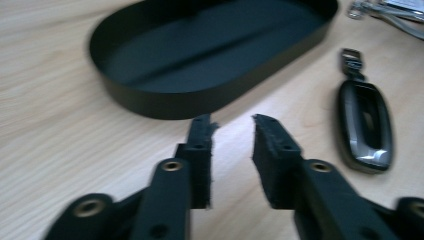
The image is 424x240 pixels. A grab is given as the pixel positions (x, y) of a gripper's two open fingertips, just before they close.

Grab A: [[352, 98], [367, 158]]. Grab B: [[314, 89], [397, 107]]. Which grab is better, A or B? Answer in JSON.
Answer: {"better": "B", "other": "too_narrow"}

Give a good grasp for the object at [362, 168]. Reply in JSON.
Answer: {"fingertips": [[320, 116], [399, 134]]}

